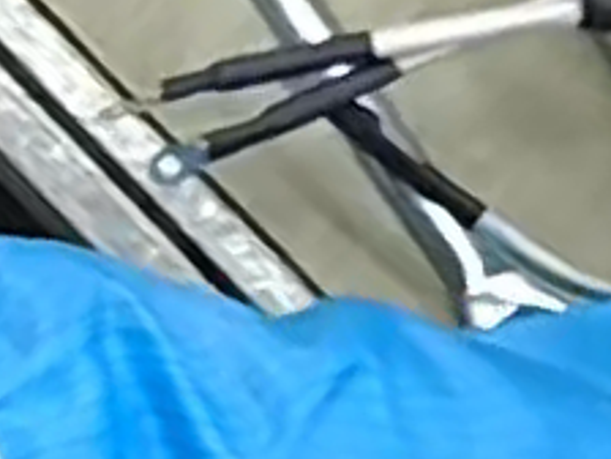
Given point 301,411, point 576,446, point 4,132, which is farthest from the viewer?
point 4,132

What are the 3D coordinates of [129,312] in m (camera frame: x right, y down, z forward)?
(-0.034, 0.016, 0.306)

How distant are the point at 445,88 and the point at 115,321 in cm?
22.6

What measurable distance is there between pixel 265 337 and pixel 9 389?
2.28 inches

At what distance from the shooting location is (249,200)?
0.504m

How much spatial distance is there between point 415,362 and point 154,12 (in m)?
0.203

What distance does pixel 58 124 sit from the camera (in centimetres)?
50.4

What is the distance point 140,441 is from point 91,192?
0.658 feet

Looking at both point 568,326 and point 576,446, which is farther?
point 568,326

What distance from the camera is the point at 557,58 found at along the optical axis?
51.5 cm

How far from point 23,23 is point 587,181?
0.185m

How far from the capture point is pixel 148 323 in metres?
0.307

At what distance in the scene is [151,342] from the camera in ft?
1.004

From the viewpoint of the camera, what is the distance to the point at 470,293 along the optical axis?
48.6 cm

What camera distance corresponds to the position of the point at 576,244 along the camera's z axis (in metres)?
0.509

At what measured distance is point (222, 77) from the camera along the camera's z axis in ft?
1.443

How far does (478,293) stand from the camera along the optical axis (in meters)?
0.487

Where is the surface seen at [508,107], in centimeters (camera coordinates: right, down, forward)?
(6.3, -3.8, 51.1)

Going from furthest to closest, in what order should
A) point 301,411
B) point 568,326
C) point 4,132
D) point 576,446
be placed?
point 4,132 → point 568,326 → point 576,446 → point 301,411

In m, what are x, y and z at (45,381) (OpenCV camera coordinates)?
(-0.048, 0.028, 0.289)

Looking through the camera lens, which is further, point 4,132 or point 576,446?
point 4,132

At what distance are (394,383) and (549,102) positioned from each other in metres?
0.203
